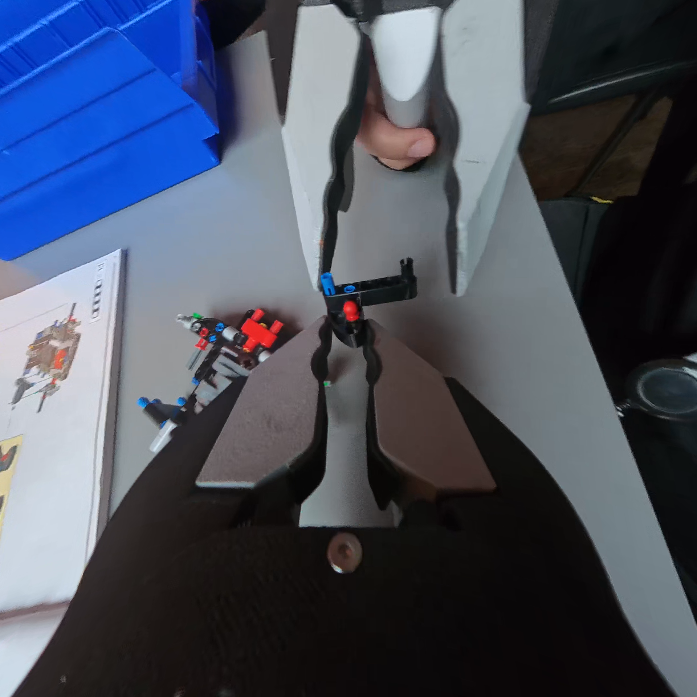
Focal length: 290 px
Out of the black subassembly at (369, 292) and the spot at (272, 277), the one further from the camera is the spot at (272, 277).
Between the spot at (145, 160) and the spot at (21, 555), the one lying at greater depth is the spot at (145, 160).
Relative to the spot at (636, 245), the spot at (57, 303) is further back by 0.05 meters.
